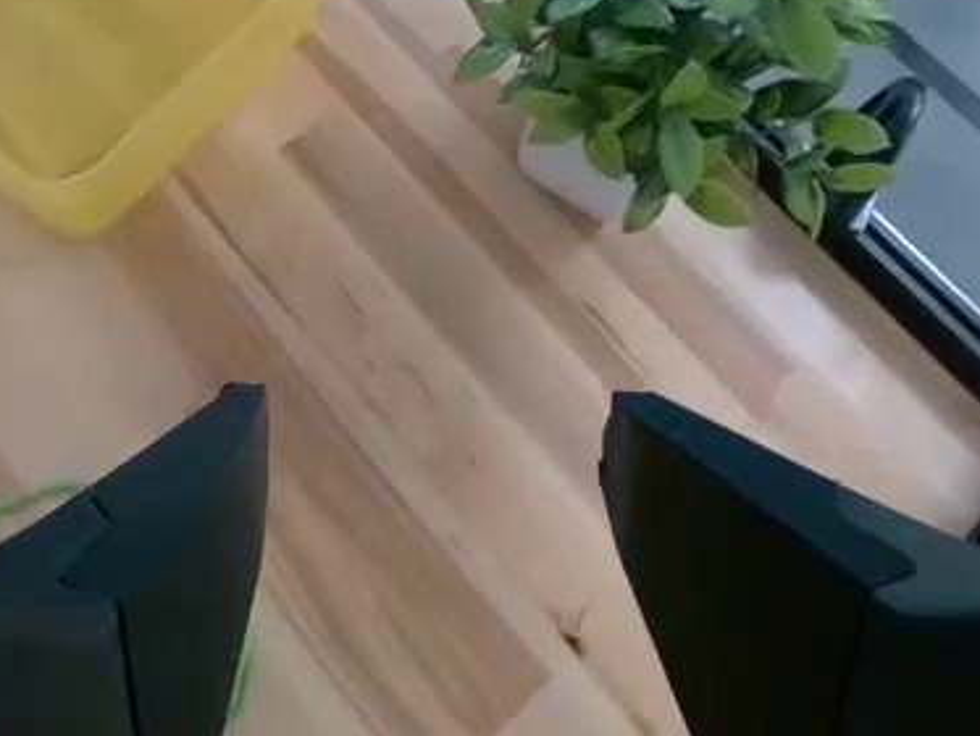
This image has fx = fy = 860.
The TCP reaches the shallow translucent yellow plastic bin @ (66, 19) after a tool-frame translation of 152 mm to the left, 24 mm up and 321 mm forward.
